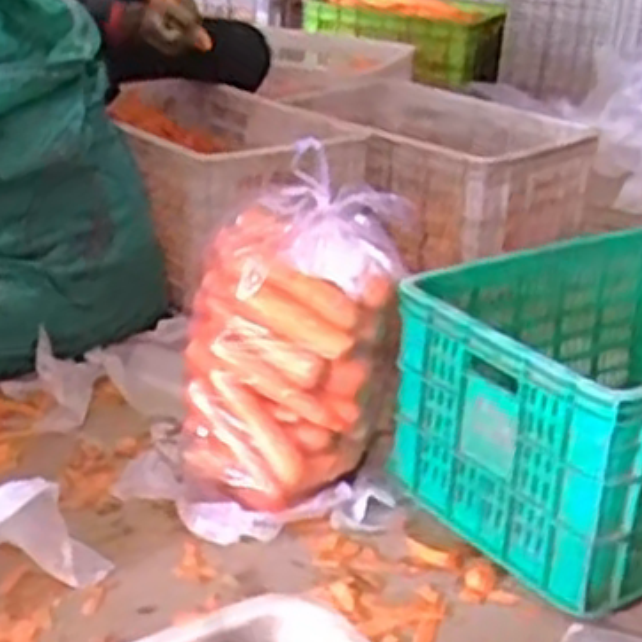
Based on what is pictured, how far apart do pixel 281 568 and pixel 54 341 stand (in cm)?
50.4

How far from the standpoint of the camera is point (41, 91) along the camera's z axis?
1.465m

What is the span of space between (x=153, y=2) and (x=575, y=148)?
2.543 feet

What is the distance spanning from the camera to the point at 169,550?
1269 millimetres

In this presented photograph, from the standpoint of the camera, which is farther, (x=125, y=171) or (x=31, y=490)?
(x=125, y=171)

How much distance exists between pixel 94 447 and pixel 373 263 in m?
0.413

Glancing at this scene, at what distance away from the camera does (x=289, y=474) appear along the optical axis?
1.325 metres

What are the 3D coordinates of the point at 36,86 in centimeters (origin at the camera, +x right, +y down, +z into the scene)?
(-35.6, -29.4, 146.2)

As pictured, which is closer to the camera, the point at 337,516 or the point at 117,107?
the point at 337,516

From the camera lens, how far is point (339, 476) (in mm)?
1343

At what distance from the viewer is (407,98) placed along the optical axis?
2.247 m

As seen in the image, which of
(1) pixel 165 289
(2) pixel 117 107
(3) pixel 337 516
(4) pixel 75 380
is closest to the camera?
(3) pixel 337 516

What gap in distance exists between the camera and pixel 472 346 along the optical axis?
4.054ft

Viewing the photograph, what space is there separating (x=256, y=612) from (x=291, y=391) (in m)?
0.536

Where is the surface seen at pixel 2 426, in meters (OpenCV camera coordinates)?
(-0.400, 0.132, 1.484)

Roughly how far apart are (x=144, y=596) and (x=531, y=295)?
1.954 ft

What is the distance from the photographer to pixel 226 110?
2168 mm

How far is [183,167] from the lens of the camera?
1.776m

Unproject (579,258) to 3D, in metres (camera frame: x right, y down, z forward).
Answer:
(0.336, -0.082, 1.505)

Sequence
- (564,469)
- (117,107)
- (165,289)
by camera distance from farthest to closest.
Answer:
(117,107), (165,289), (564,469)

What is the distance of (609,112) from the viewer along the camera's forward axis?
2.777 m

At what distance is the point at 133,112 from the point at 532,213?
737 mm

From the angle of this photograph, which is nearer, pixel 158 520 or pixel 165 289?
pixel 158 520
